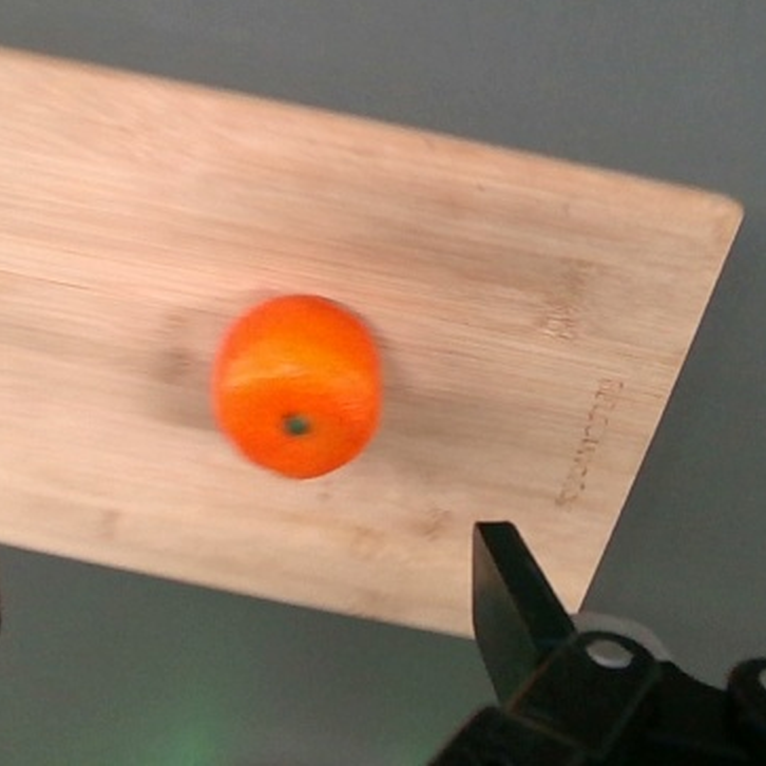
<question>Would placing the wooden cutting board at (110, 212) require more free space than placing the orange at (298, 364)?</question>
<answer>yes</answer>
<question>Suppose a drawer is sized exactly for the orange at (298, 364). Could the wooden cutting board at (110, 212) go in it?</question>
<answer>no</answer>
